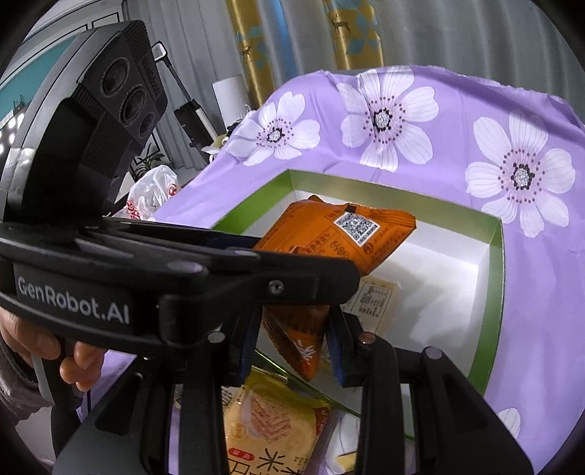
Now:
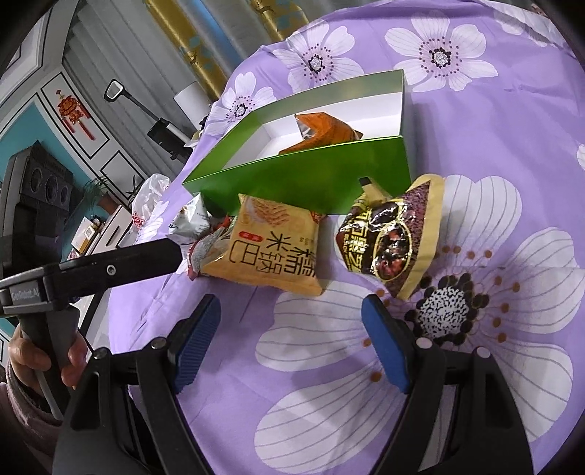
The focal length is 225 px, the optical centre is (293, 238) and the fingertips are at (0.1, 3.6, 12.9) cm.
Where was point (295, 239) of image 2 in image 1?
[290, 458]
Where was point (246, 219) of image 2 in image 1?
[239, 432]
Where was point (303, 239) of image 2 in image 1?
[298, 458]
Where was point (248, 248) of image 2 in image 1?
[237, 467]
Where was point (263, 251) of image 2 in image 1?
[252, 471]
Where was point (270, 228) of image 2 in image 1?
[265, 445]
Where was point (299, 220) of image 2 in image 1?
[300, 434]
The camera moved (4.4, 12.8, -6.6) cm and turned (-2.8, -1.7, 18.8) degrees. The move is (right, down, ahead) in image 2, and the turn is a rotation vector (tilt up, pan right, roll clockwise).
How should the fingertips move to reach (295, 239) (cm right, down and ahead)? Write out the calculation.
Match in image 1: (290, 458)
Lens distortion: too large to triangulate
Depth ~ 16.2 cm
Right of the camera = (x - centre x) * depth / focal length = (295 - 293) * 16.2 / 225 = 0.1 cm
Down from the camera = (y - centre y) * depth / focal length = (239 - 238) * 16.2 / 225 = 0.1 cm
From the fingertips = (right, down, depth) - fingertips = (0.1, 0.1, 16.2) - (0.1, 3.6, 12.9) = (0.0, -3.5, 3.3) cm
Between the fingers? no
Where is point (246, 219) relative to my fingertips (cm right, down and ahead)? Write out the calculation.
Match in image 1: (239, 432)
Lens distortion: too large to triangulate
Depth ~ 16.6 cm
Right of the camera = (x - centre x) * depth / focal length = (246 - 293) * 16.6 / 225 = -3.5 cm
Down from the camera = (y - centre y) * depth / focal length = (219 - 238) * 16.6 / 225 = -1.4 cm
From the fingertips = (right, down, depth) - fingertips = (-3.5, -1.4, 16.6) - (0.1, 3.6, 12.9) = (-3.6, -5.0, 3.7) cm
Between the fingers? no
